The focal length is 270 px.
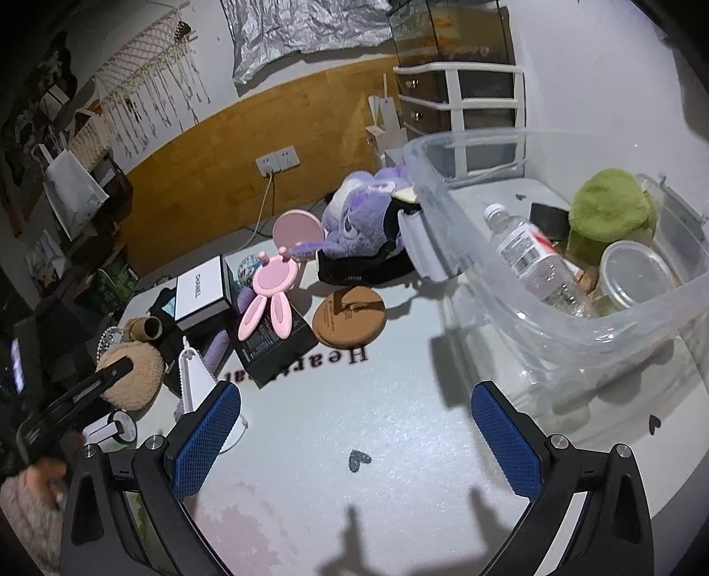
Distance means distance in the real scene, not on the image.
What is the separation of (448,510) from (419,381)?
0.151 metres

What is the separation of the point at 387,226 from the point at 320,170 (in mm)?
893

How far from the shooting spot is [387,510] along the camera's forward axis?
0.212m

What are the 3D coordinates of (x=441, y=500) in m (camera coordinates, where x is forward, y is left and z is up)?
(0.206, -0.081, -0.189)

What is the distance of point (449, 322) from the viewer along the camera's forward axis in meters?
0.339

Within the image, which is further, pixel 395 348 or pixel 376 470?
pixel 395 348

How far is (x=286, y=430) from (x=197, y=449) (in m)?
0.254

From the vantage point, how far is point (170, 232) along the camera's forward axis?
1088mm

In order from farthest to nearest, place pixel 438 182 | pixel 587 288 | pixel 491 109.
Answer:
1. pixel 491 109
2. pixel 587 288
3. pixel 438 182

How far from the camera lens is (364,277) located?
0.401 meters

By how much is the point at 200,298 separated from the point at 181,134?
95.9 cm

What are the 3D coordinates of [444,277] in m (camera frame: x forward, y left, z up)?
(0.167, -0.055, 0.017)

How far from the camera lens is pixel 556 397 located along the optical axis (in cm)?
22.1

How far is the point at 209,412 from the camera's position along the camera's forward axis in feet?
0.262

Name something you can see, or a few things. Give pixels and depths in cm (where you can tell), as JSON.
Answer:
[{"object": "green plush", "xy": [612, 213]}, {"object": "clear plastic container", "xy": [465, 231]}, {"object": "brown round stand", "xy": [350, 315], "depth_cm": 36.6}, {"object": "water bottle", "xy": [532, 262]}, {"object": "black box", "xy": [270, 341], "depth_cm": 33.3}, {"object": "round tub", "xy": [638, 275]}]

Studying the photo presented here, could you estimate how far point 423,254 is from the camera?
184 millimetres

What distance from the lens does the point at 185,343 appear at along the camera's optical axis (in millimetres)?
361

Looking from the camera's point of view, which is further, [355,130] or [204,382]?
[355,130]
